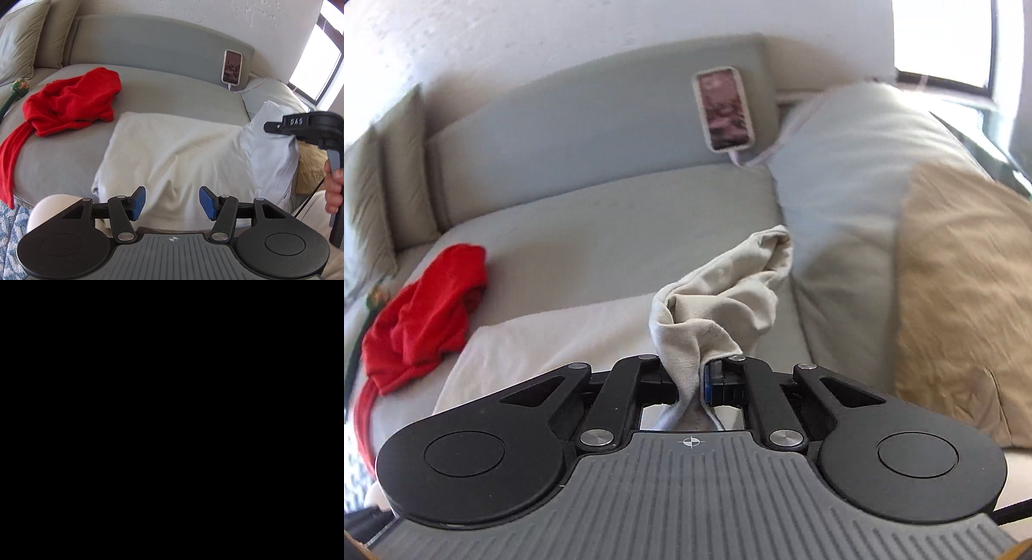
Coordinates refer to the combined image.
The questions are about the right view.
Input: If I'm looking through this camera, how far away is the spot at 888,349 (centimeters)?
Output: 19.5 centimeters
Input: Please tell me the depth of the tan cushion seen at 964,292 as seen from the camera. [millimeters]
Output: 148 millimeters
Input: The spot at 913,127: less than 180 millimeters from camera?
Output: No
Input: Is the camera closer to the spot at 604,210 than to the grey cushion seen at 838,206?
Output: No
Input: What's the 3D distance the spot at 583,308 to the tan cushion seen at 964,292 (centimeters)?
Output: 31.5 centimeters
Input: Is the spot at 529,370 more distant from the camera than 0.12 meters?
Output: Yes
